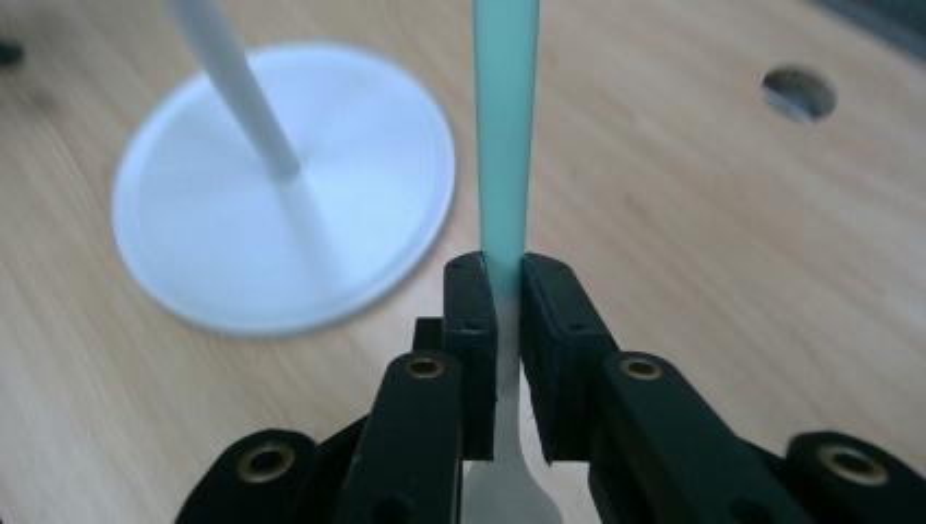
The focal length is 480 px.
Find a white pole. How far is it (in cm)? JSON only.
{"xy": [206, 44], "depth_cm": 20.2}
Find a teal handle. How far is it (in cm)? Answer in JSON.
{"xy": [509, 114], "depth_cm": 8.3}
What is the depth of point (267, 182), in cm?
28.9
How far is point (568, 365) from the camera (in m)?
0.076
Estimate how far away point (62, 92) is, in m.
0.335
